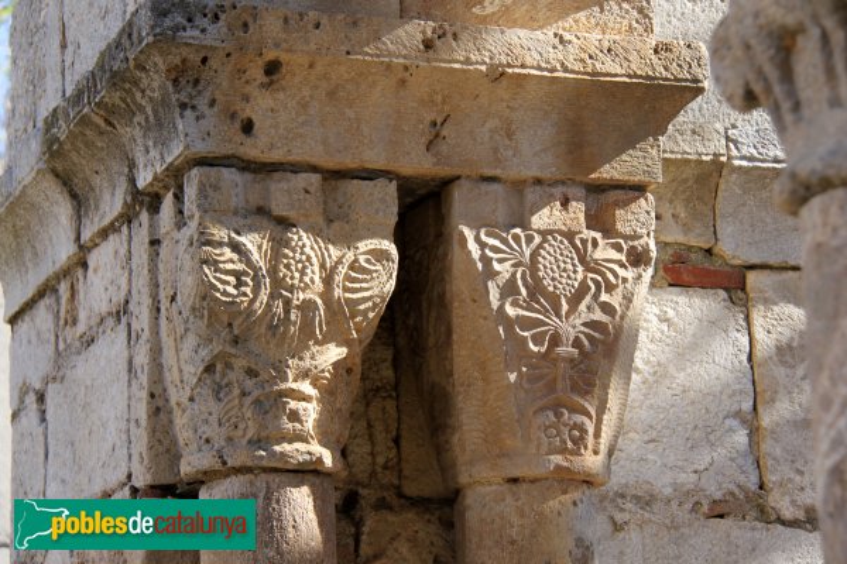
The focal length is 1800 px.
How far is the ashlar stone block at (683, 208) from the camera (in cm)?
496.9
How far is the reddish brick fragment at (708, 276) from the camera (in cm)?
499.2
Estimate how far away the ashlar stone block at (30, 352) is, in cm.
523.4
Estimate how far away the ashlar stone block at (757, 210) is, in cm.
503.1
